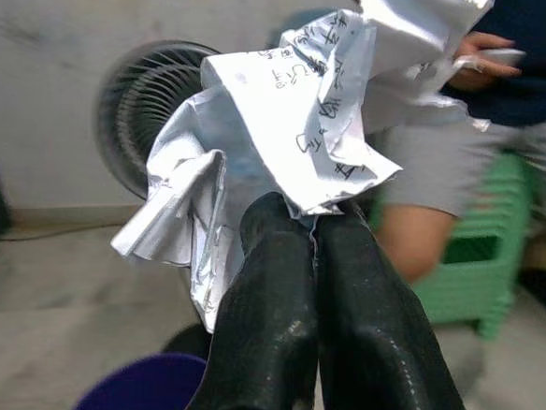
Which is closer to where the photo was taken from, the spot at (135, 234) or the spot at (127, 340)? spot at (135, 234)
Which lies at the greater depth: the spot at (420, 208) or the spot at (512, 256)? spot at (512, 256)
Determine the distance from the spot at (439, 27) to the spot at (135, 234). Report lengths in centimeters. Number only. 9.4
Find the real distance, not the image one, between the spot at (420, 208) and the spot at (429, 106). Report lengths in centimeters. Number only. 59.5
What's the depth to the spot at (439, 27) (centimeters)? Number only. 8.7
